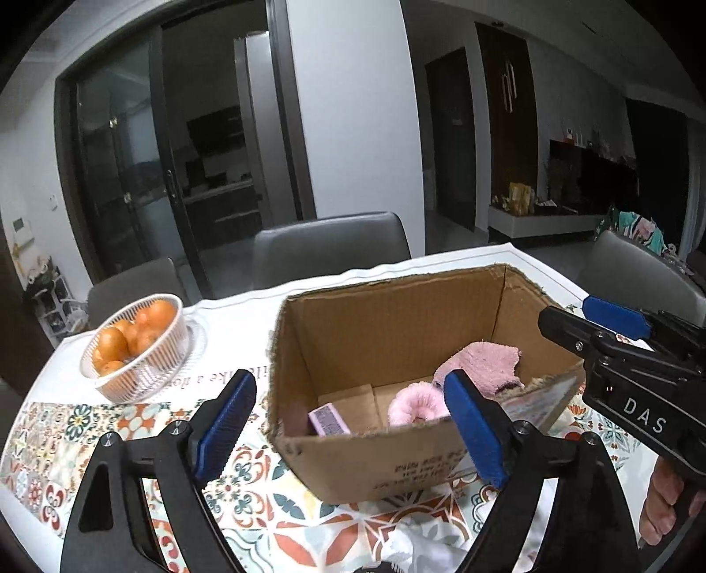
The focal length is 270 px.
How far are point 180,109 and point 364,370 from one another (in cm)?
363.6

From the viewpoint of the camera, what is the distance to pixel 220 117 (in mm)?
2377

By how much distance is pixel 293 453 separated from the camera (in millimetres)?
124

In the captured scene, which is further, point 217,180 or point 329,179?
point 217,180

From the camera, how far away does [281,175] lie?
1.278 meters

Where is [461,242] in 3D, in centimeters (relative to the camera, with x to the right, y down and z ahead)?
(108.3, -55.9, 243.4)

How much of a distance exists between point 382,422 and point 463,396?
0.655 ft

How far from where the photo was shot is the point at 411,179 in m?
1.280

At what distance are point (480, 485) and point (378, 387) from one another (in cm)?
16.8

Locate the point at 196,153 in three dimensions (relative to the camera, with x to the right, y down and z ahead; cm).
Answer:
(-185.4, -177.7, 254.9)

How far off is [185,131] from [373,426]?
141.97 inches

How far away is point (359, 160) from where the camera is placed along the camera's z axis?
46.87 inches

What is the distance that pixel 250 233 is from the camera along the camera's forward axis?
9.957 ft

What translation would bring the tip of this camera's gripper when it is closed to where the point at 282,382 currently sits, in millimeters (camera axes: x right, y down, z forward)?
(-45, 21, 42)

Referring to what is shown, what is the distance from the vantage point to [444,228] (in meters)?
2.821

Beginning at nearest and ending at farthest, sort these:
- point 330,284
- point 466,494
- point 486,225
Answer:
point 466,494 < point 330,284 < point 486,225

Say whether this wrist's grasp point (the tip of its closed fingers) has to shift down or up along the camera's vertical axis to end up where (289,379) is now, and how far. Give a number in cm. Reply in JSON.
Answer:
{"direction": "down", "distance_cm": 2.5}

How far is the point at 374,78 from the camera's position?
97.5 cm

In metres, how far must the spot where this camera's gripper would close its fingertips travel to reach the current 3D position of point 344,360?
0.157

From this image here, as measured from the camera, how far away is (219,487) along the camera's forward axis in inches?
8.54

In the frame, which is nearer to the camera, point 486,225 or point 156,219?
point 156,219

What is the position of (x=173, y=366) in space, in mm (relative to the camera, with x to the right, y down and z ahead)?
(-296, 112, 375)

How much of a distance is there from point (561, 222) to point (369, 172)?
207.8 centimetres

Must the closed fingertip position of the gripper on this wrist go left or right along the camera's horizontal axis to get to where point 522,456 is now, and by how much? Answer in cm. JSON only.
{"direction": "right", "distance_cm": 5.3}

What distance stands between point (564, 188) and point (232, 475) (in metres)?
3.080

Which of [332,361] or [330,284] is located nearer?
[332,361]

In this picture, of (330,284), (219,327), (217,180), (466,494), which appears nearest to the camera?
(466,494)
